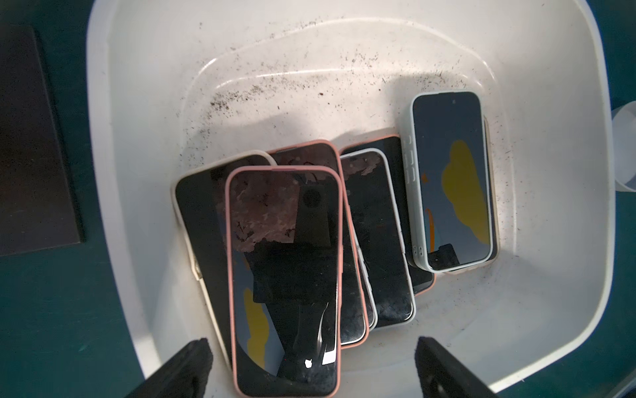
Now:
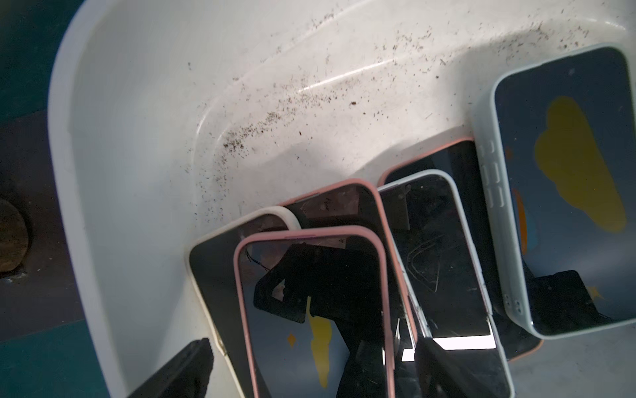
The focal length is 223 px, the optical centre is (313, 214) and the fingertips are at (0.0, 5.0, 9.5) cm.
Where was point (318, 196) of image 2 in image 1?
[294, 149]
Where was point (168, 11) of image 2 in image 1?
out of view
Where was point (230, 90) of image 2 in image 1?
[225, 56]
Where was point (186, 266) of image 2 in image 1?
[172, 195]
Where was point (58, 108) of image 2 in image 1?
[101, 20]
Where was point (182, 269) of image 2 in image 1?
[168, 197]
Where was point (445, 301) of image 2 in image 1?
[376, 243]
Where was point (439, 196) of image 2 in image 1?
[377, 167]
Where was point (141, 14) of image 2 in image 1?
out of view
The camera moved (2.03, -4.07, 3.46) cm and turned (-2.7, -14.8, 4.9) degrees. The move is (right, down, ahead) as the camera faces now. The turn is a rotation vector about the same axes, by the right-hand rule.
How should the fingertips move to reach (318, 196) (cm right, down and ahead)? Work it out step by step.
Same point in image 1: (294, 149)
Lens distortion: small, but non-square pixels can throw off triangulation
Estimated depth ≈ 12.4 cm
Right of the camera = (x − centre x) × depth / focal length = (318 − 313) × 12.4 / 223 = 0.3 cm
Down from the camera = (y − centre y) × depth / focal length = (196 − 214) × 12.4 / 223 = -1.0 cm
Offset = (right, down, depth) − fingertips = (0.3, -1.0, 12.4) − (0.0, 5.0, 9.5) = (0.3, -6.0, 2.9) cm
Would closing now pinch that exact spot? no
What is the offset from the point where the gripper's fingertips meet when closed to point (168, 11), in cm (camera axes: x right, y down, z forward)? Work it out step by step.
Same point in image 1: out of view, so can't triangulate
Estimated depth ≈ 8.6 cm
Right of the camera ≈ -5.6 cm
Down from the camera ≈ -7.3 cm
Offset = (right, down, depth) − fingertips = (-5.6, -7.3, 8.6) − (0.0, 5.0, 9.5) = (-5.6, -12.3, -0.9) cm
Would closing now pinch that exact spot? no
